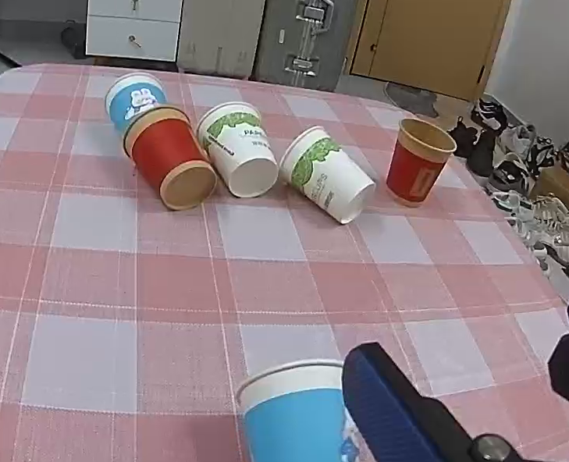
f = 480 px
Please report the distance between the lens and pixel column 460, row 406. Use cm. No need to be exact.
36 centimeters

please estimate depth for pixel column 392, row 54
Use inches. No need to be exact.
97 inches

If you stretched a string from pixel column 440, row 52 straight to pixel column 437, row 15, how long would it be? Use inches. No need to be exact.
9 inches

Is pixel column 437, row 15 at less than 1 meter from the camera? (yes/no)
no

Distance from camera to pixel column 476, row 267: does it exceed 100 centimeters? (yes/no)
no

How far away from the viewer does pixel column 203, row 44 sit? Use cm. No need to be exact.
172 centimeters

